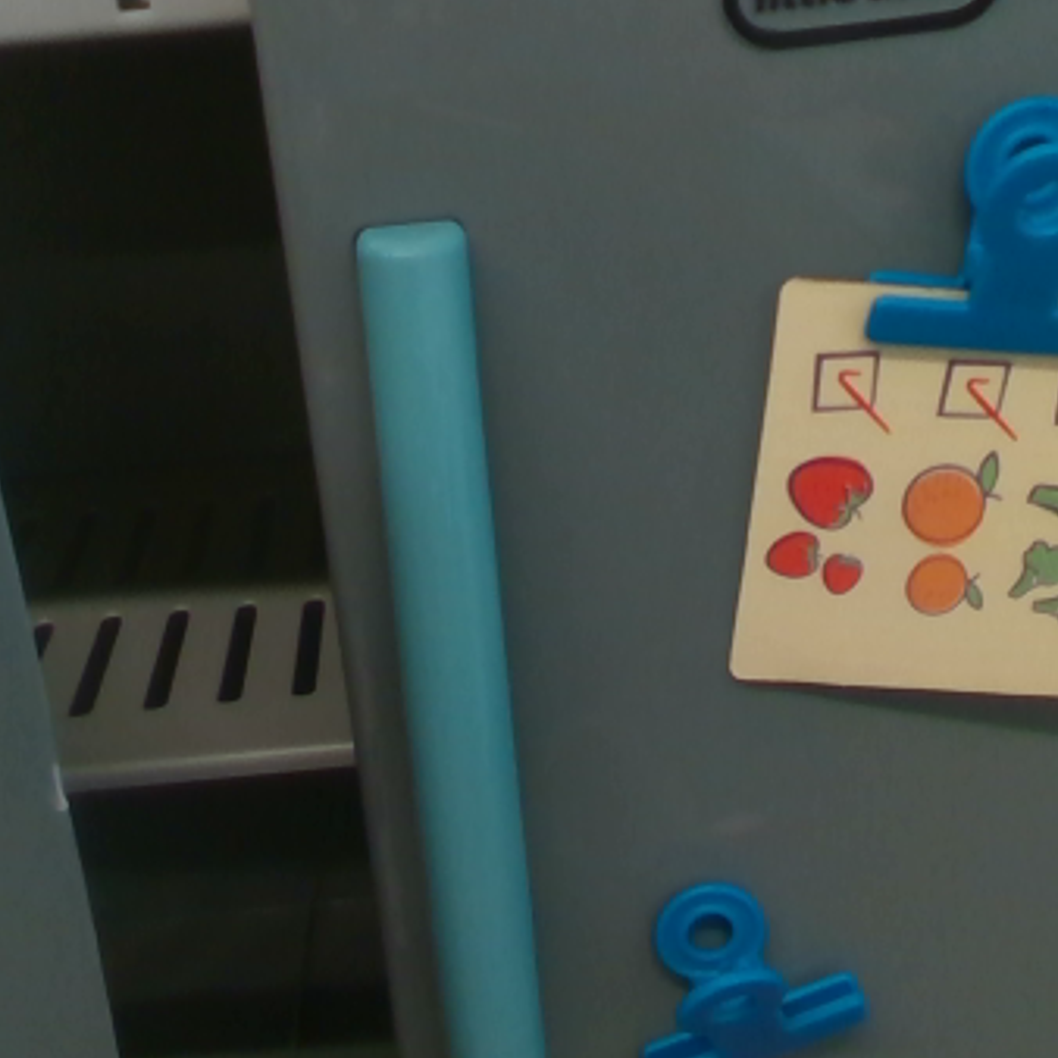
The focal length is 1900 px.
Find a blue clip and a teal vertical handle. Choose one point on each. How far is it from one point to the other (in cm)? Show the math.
Blue clip: at (1037, 226), depth ~ 33.0 cm
Teal vertical handle: at (446, 680), depth ~ 34.7 cm
Difference across the image ~ 12.9 cm
Depth difference = 34.7 - 33.0 = 1.7 cm
Straight-line distance = sqrt(difference across the image**2 + depth difference**2) = sqrt(12.9**2 + 1.7**2) = 13.0 cm
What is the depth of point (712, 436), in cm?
35.2
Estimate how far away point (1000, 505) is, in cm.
35.3
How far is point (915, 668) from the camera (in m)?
0.367
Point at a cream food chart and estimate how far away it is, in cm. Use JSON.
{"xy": [968, 486], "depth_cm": 35.2}
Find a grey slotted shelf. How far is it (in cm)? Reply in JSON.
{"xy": [195, 680], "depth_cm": 49.4}
